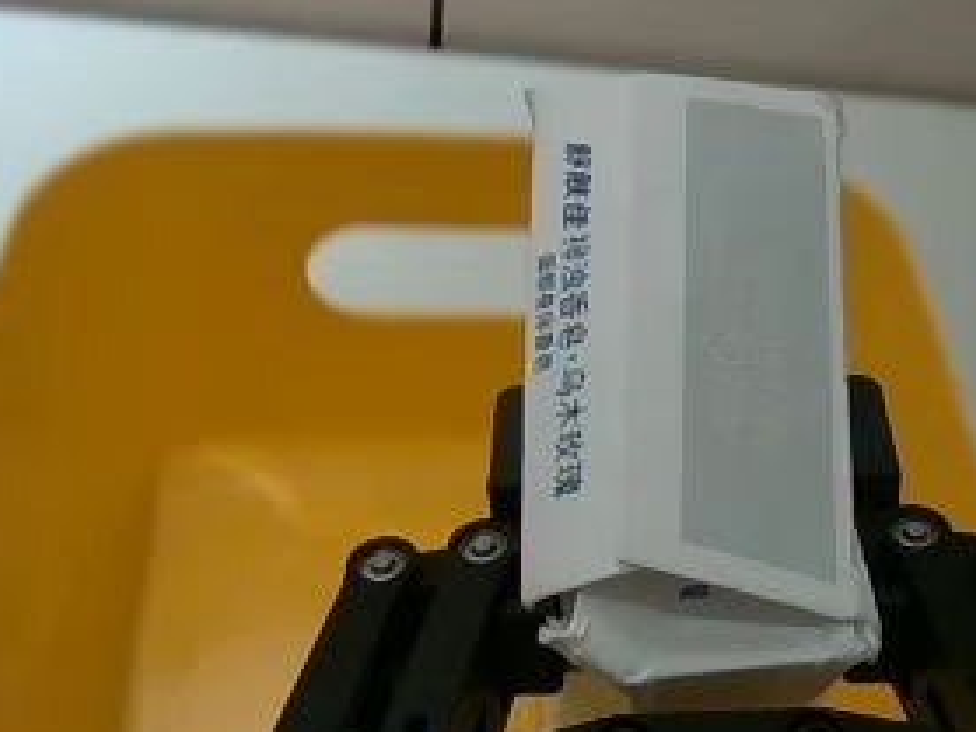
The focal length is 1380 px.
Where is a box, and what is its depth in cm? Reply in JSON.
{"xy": [690, 537], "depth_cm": 13.0}
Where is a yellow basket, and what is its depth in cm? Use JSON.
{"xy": [176, 436], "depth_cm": 36.5}
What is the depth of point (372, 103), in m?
0.47
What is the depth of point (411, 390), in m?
0.37
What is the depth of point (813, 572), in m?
0.13
